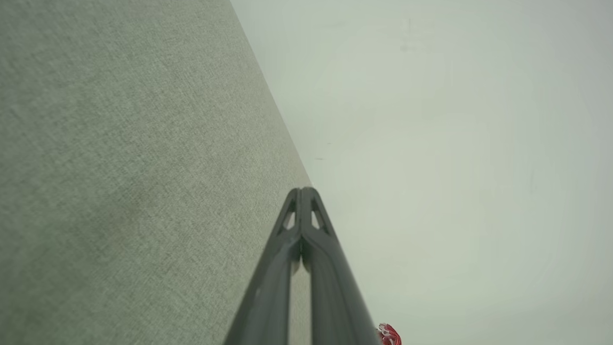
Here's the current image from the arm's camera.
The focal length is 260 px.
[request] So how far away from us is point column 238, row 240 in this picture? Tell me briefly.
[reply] I'd estimate 21.7cm.
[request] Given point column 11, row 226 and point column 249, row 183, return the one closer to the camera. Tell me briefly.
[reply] That's point column 11, row 226.
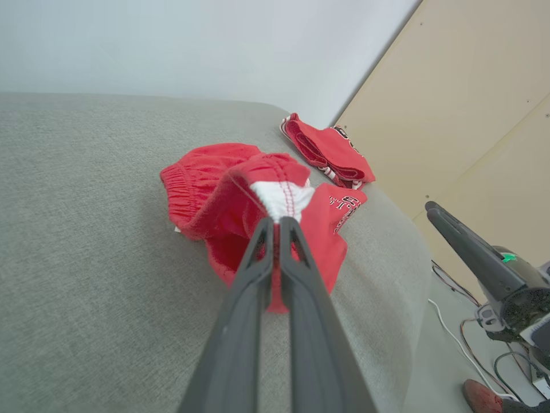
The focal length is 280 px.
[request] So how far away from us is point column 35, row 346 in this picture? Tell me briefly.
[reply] I'd estimate 13.2cm.
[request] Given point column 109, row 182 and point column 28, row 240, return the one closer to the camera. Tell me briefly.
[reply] That's point column 28, row 240.
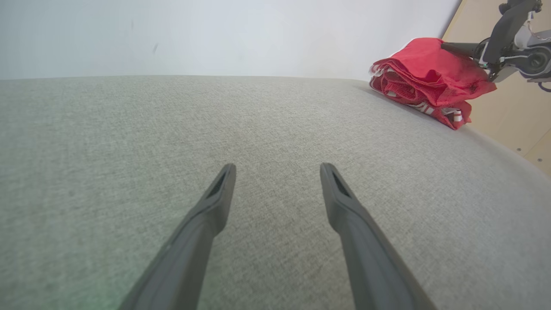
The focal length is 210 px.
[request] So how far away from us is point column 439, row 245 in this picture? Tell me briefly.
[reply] I'd estimate 11.6cm.
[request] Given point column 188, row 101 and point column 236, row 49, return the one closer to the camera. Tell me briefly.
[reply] That's point column 188, row 101.
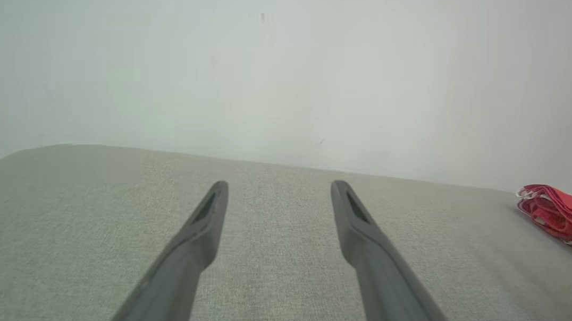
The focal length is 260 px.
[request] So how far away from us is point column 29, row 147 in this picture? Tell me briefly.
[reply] I'd estimate 51.8cm.
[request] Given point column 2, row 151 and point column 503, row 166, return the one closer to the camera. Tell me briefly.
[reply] That's point column 2, row 151.
